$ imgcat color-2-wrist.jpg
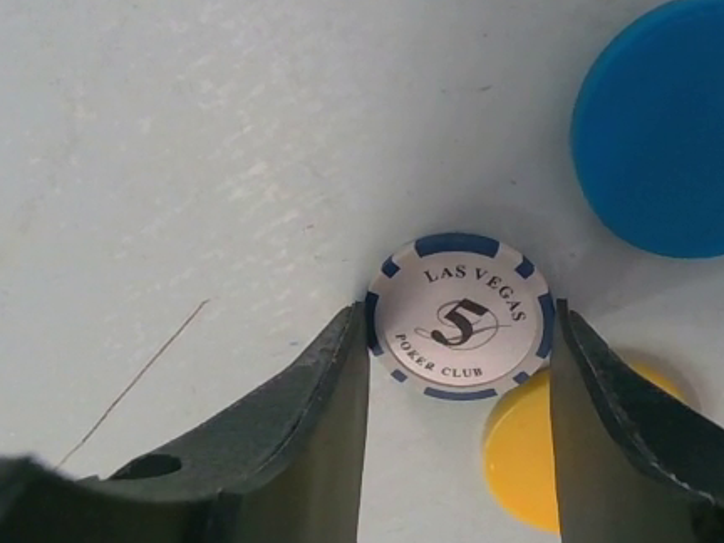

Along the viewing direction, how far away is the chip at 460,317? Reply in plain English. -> 14.9 centimeters or so.
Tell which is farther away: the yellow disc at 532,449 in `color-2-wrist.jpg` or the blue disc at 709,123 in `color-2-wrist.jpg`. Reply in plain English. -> The yellow disc is more distant.
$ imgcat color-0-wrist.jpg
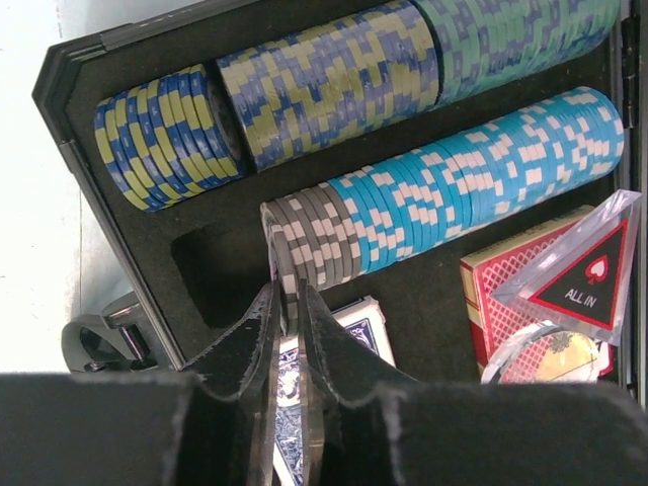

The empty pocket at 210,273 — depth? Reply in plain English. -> 17.0 centimeters from the camera.
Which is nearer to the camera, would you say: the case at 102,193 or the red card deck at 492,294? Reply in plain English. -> The case is closer to the camera.
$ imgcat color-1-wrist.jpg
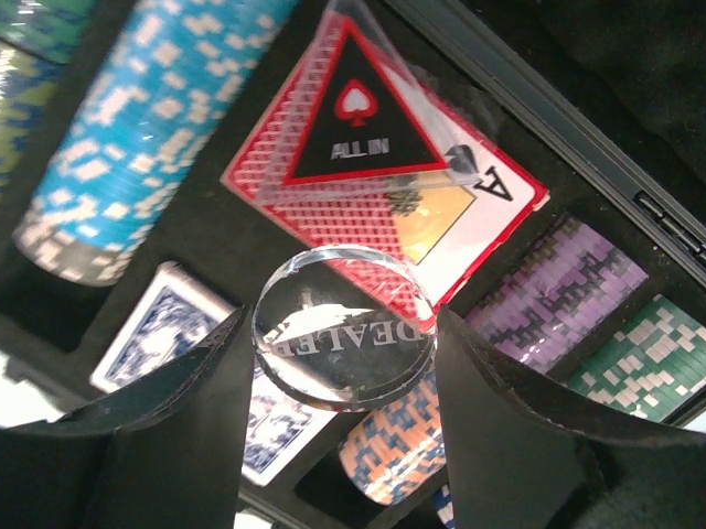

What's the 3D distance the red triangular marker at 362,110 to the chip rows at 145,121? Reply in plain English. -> 6.8 centimeters
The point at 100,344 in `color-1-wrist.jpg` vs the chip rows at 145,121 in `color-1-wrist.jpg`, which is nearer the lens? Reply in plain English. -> The chip rows at 145,121 in `color-1-wrist.jpg` is nearer the lens.
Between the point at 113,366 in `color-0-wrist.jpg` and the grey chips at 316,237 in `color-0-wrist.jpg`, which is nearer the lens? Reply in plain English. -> The grey chips at 316,237 in `color-0-wrist.jpg` is the nearer one.
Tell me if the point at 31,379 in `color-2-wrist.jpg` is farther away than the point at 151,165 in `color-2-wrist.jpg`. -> Yep
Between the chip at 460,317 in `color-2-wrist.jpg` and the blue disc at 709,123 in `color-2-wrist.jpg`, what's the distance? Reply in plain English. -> Best guess: 6.2 centimeters.
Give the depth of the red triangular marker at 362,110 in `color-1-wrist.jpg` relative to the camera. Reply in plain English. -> Depth: 14.3 centimeters.
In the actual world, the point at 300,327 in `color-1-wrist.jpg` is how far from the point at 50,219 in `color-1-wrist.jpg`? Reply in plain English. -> Close to 10.0 centimeters.
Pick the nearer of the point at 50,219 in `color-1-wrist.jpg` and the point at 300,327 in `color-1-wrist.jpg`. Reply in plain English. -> The point at 300,327 in `color-1-wrist.jpg` is nearer.
